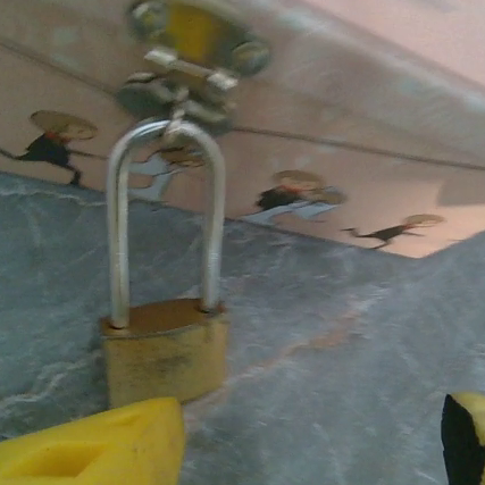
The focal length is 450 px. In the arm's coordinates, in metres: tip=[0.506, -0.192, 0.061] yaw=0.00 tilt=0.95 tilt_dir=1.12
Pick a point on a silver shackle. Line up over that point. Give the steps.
Silver shackle: pixel (148, 131)
Where the gripper would land: (234, 420)
Offset right in the image ~ -0.041 m
Offset up in the image ~ 0.051 m
Image right, in the arm's axes = (cos(yaw), sin(yaw)) = (cos(0.00), sin(0.00)) = (1.000, 0.000)
Image up, in the arm's axes = (-sin(yaw), cos(yaw)) = (0.000, 1.000)
Move = offset right * image right + offset up * image up = -0.041 * (1.000, 0.000) + 0.051 * (0.000, 1.000) = (-0.041, 0.051) m
New position = tip + move = (0.506, -0.192) + (-0.041, 0.051) = (0.465, -0.141) m
Length of the move = sqrt((-0.041)**2 + 0.051**2) = 0.065 m
Lined up before moving (within 0.02 m)? 0.065 >= 0.02, so no
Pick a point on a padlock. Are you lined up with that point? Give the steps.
Padlock: pixel (164, 346)
Where the gripper would land: (234, 420)
Offset right in the image ~ -0.027 m
Offset up in the image ~ 0.016 m
Image right, in the arm's axes = (cos(yaw), sin(yaw)) = (cos(0.00), sin(0.00)) = (1.000, 0.000)
Image up, in the arm's axes = (-sin(yaw), cos(yaw)) = (0.000, 1.000)
Move = offset right * image right + offset up * image up = -0.027 * (1.000, 0.000) + 0.016 * (0.000, 1.000) = (-0.027, 0.016) m
New position = tip + move = (0.506, -0.192) + (-0.027, 0.016) = (0.479, -0.176) m
Length of the move = sqrt((-0.027)**2 + 0.016**2) = 0.031 m
Lined up (within 0.02 m)? 0.031 >= 0.02, so no
